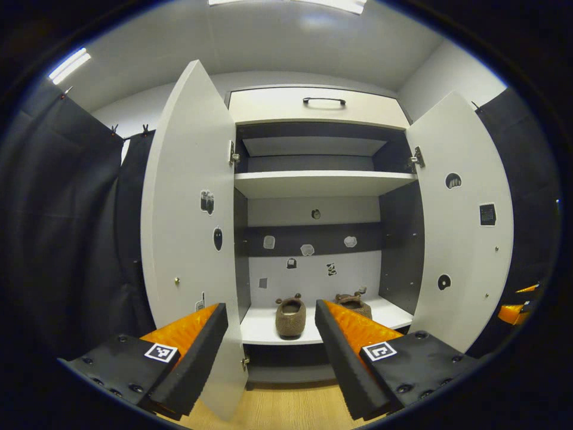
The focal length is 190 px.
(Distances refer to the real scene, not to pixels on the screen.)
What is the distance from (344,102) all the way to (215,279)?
587 mm

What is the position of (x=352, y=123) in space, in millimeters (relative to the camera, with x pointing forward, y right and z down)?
(451, 188, -286)

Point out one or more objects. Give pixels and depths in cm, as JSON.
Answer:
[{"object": "shoe cabinet", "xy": [316, 107], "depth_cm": 44.5}, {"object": "white bottom shelf", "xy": [262, 332], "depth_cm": 45.0}]

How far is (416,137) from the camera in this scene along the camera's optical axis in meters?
0.408

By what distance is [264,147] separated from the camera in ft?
2.064

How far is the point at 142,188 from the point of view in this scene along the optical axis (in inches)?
32.30

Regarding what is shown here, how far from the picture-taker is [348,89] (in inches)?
18.21

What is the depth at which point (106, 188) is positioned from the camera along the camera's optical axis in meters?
0.683

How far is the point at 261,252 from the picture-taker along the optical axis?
69.1 cm

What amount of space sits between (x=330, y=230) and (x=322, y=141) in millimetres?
367

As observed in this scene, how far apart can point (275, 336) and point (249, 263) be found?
0.334 metres

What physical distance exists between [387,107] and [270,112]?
14.78 inches

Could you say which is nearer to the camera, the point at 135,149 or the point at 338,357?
the point at 338,357

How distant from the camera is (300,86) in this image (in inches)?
18.22

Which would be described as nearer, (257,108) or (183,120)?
(183,120)

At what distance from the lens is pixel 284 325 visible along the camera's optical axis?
407 millimetres

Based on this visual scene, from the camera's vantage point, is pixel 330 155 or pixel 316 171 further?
pixel 330 155

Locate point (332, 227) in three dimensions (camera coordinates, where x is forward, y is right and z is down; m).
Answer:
(0.705, 0.173, 0.054)
